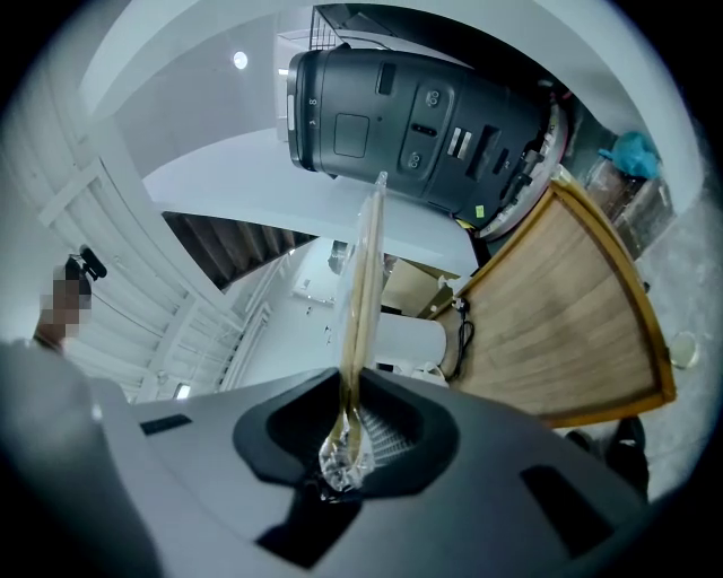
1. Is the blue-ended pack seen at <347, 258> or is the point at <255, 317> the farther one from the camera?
I don't see any blue-ended pack in this image.
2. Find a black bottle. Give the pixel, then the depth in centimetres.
I can't spot any black bottle.
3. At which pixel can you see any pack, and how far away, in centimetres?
<364, 270>, 12.1 centimetres
